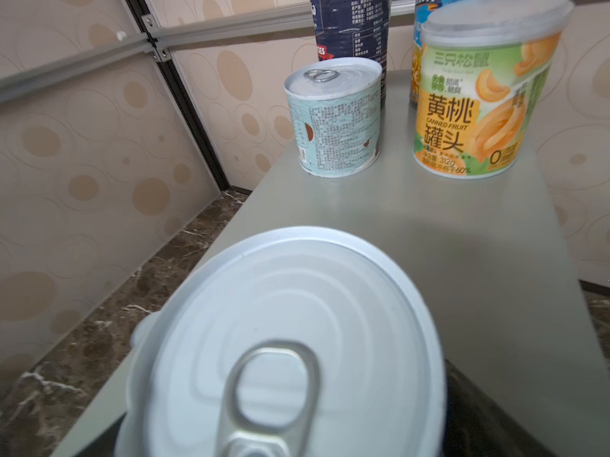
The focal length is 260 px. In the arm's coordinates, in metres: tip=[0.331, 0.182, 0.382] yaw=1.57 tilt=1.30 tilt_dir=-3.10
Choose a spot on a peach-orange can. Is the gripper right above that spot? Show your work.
Peach-orange can: pixel (491, 41)
Where the gripper would land: (311, 376)
Error right in the picture ≈ 0.105 m
Error up in the picture ≈ 0.122 m
Picture right, in the arm's axes = (cos(yaw), sin(yaw)) = (cos(1.57), sin(1.57)) = (0.001, 1.000)
Picture up, in the arm's axes = (-sin(yaw), cos(yaw)) = (-1.000, 0.001)
Move = error right · picture right + error up · picture up = 0.105 · (0.001, 1.000) + 0.122 · (-1.000, 0.001) = (-0.122, 0.105) m
Target = tip + move = (0.331, 0.182) + (-0.122, 0.105) = (0.209, 0.287) m
Distance to move = √((-0.122)² + 0.105²) = 0.161 m
Lined up (within 0.02 m)? 0.161 ≥ 0.02, so no
